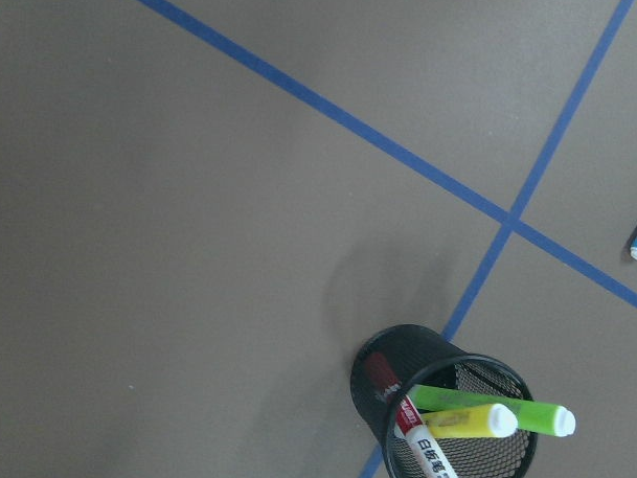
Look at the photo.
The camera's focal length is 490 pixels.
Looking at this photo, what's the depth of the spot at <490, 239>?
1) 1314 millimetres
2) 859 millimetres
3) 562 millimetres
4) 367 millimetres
4) 367 millimetres
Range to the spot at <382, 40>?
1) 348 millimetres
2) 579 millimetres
1) 348 millimetres
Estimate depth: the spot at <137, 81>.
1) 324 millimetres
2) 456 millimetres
1) 324 millimetres
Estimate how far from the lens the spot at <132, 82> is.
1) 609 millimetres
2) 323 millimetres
2) 323 millimetres
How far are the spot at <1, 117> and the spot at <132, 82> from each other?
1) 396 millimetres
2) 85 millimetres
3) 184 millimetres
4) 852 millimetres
2) 85 millimetres
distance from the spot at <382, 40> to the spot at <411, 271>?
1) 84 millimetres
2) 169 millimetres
2) 169 millimetres
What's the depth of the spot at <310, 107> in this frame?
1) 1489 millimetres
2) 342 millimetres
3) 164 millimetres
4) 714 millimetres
2) 342 millimetres
